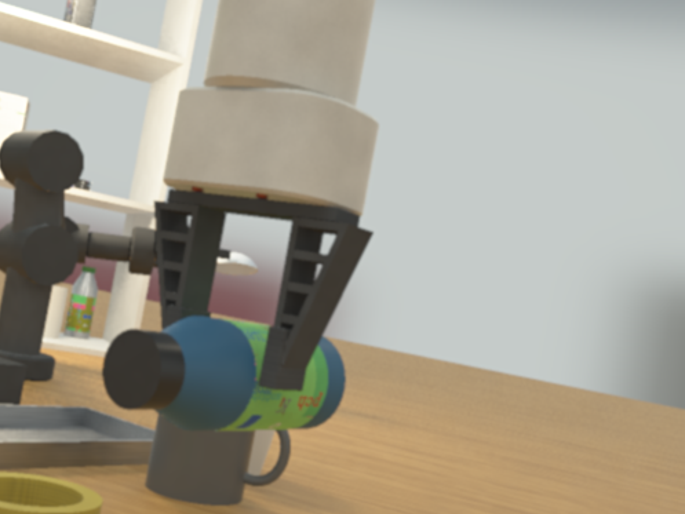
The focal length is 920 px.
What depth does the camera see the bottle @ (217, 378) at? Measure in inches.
13.7 in.
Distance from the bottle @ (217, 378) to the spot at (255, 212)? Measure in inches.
2.8 in.
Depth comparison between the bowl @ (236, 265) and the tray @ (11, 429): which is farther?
The bowl.
